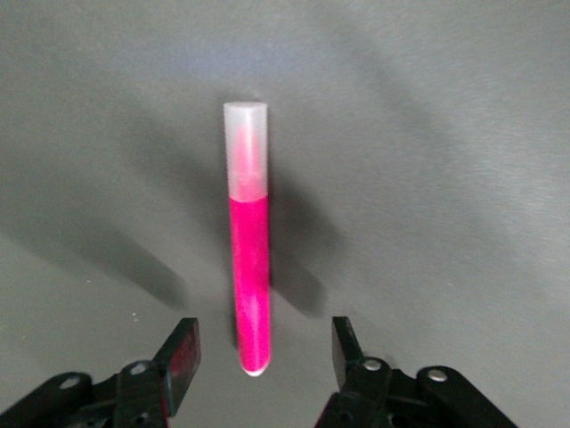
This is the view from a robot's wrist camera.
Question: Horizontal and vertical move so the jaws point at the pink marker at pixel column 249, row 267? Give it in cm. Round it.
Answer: 1 cm to the left / 4 cm up

